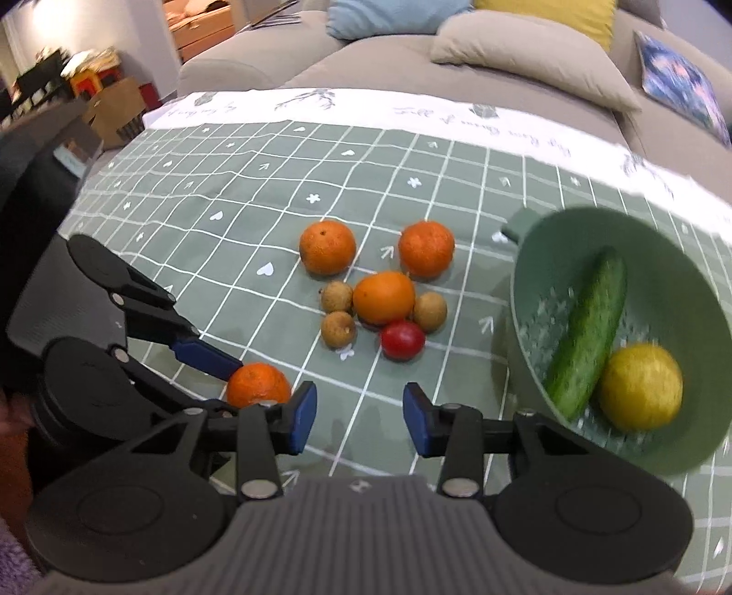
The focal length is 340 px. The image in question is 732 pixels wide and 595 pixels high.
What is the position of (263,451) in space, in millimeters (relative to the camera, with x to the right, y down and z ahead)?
(-22, 33, 72)

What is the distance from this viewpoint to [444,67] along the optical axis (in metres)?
0.55

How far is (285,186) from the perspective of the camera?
0.36 m

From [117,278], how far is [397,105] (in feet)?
1.58

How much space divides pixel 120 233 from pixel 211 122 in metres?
0.28

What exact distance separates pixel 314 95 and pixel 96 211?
41.7cm

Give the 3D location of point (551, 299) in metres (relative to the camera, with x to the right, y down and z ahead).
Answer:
(0.158, -0.008, 0.253)

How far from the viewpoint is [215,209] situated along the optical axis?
0.35 metres

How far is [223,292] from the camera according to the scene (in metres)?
0.29

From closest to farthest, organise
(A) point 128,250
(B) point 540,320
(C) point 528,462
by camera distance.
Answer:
(C) point 528,462 < (B) point 540,320 < (A) point 128,250

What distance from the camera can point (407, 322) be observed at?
23.5 centimetres

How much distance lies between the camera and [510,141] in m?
0.40

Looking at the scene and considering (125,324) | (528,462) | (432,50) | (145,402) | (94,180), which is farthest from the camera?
(432,50)

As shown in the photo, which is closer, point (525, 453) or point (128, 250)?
point (525, 453)

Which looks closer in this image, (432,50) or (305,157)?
(305,157)

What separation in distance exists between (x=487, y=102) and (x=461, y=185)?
0.28 meters

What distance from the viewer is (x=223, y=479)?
197mm

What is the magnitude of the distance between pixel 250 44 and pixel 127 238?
63.6 centimetres

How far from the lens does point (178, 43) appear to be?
6.869 ft

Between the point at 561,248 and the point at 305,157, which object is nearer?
the point at 561,248

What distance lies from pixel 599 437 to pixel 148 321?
0.30 m

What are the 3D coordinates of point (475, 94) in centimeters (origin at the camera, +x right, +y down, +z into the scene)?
(20.0, -37.2, 49.0)

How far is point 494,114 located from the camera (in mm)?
446
